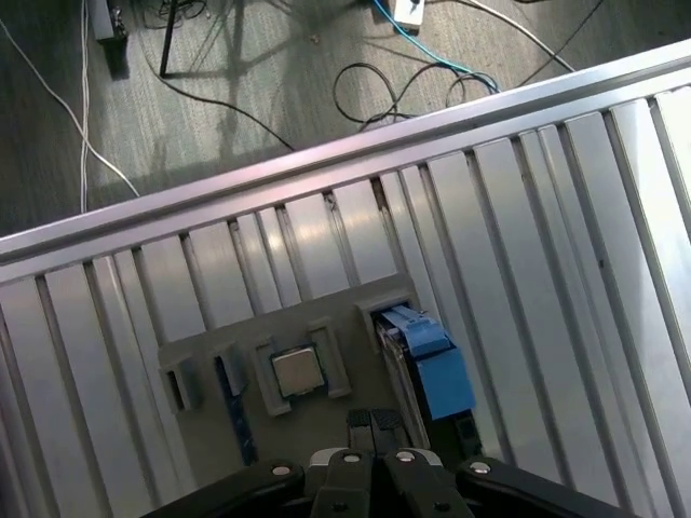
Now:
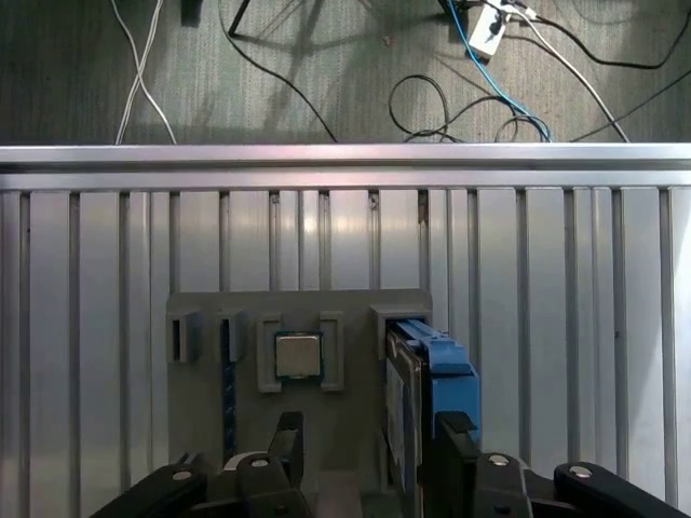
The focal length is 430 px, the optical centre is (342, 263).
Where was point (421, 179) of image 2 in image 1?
[371, 167]
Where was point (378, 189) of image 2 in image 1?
[331, 189]
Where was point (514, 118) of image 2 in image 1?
[458, 79]
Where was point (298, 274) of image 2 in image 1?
[277, 292]
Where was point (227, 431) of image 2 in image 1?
[250, 463]
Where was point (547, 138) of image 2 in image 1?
[495, 89]
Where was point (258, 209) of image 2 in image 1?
[221, 241]
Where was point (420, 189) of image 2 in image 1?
[372, 177]
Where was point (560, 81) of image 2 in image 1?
[493, 31]
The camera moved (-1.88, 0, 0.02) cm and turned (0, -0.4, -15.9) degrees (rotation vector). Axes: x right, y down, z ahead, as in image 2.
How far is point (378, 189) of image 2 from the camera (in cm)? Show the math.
In image 1: (331, 189)
Lens distortion: small
Corrected for the turn = (331, 189) rotated by (0, 0.4, 15.9) degrees = (355, 189)
Parallax in x = 355 - 378 = -23 px
Pixels from centre = 355 - 342 = 13 px
Depth = (focal length * move right - pixels from centre * move ahead) / parallax = (430 * (-1.88) - 13 * 0.02) / (-23) = (-808.4 - 0.26) / (-23) = -808.66 / (-23) = 35.2 cm
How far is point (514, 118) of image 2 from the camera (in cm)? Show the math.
In image 1: (458, 79)
Lens distortion: small
Corrected for the turn = (458, 79) rotated by (0, 0.4, 15.9) degrees = (507, 118)
Parallax in x = 507 - 514 = -7 px, too small to triangulate
Depth ≈ 120.9 cm
